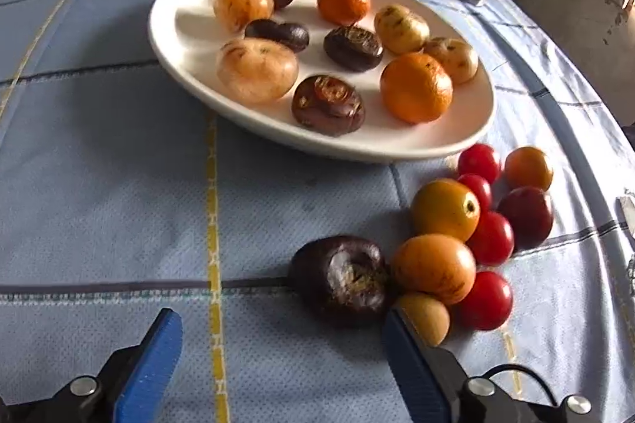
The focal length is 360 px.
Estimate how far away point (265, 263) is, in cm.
17.1
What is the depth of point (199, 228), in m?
0.174
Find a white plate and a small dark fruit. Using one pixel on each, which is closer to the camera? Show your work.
White plate: pixel (187, 37), depth: about 22.0 cm
Small dark fruit: pixel (337, 276), depth: about 15.2 cm
Depths: 15.2 < 22.0
Answer: small dark fruit
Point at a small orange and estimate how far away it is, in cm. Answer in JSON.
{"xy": [415, 85], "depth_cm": 19.3}
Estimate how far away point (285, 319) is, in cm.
16.0
